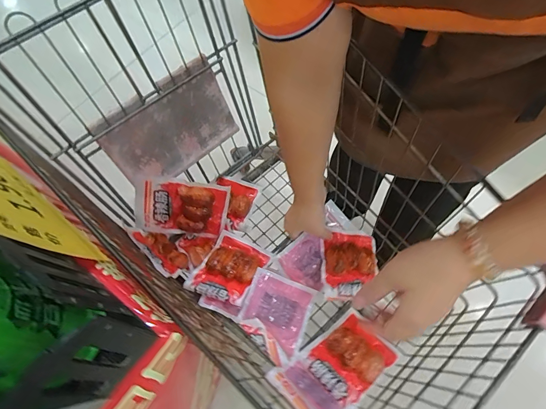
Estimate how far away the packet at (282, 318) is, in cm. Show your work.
Edges: (315, 290), (286, 356)
True span ≈ 12.0 cm
Apparent span = √((315 − 286)² + (356 − 290)²) = 72 px
Focal length ≈ 340 px
Depth = focal length × true span / apparent span = 340 × 12.0 / 72 = 56.7 cm
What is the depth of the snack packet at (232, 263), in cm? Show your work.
Edges: (247, 242), (210, 297)
True span ≈ 11.9 cm
Apparent span = √((247 − 210)² + (297 − 242)²) = 66 px
Depth = focal length × true span / apparent span = 340 × 11.9 / 66 = 61.3 cm
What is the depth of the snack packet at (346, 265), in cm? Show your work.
Edges: (344, 232), (344, 300)
True span ≈ 12.0 cm
Apparent span = 300 − 232 = 68 px
Depth = focal length × true span / apparent span = 340 × 12.0 / 68 = 60.0 cm
